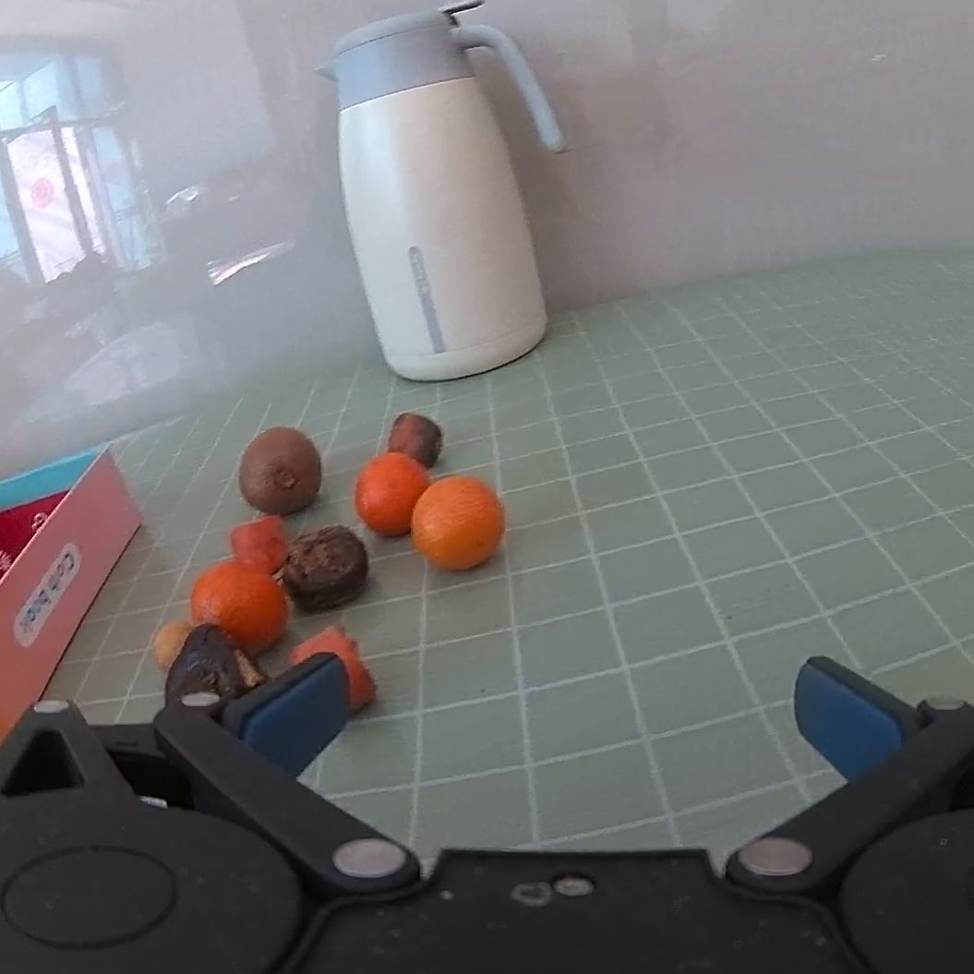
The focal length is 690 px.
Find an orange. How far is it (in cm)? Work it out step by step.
Pixel: (460, 515)
Opposite edges: (425, 557), (492, 489)
Size in the image = √((492 - 425)² + (557 - 489)²) = 95 px
True size ≈ 3.9 cm
Distance = focal length × true size / size in the image = 690 × 3.9 / 95 = 28.3 cm
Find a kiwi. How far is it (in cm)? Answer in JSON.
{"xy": [280, 474], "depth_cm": 33.3}
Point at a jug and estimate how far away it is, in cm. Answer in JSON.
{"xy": [434, 207], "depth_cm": 41.3}
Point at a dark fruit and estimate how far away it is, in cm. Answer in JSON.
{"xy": [326, 565], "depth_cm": 27.6}
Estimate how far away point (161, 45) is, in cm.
40.9
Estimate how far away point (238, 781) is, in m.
0.065
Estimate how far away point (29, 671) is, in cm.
24.8
